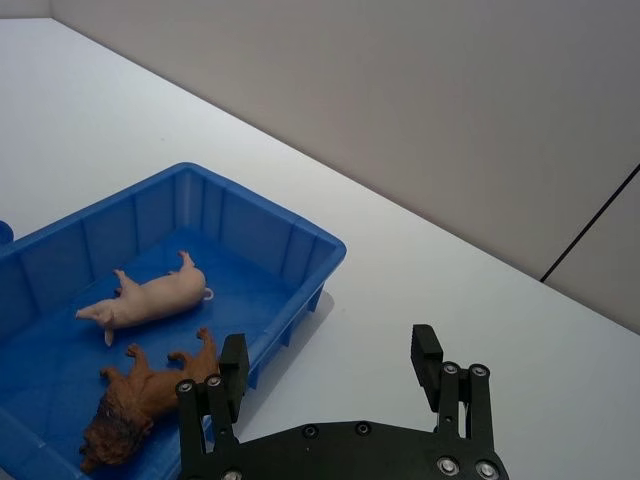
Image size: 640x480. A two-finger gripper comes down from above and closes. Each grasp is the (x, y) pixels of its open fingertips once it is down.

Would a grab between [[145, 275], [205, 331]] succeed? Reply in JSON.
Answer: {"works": true}

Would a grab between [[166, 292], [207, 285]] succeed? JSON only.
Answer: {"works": false, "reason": "finger_hits_object"}

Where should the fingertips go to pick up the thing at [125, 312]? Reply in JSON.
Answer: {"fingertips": [[131, 275], [188, 337]]}

